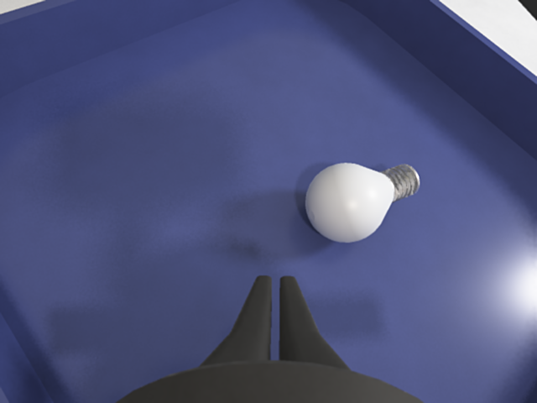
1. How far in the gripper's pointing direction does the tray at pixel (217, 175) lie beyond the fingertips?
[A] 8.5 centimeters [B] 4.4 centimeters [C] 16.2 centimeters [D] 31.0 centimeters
A
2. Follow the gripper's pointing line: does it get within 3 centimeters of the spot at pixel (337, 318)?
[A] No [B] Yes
A
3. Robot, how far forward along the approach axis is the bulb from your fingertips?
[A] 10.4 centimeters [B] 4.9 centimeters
B
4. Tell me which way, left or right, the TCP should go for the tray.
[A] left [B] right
A
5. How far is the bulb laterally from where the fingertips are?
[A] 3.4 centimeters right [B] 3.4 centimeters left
A
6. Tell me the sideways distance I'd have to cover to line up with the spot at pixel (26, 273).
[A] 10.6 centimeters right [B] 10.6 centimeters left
B
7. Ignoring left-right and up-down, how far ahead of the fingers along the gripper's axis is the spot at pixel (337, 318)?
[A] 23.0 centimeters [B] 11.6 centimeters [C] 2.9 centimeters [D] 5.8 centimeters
C
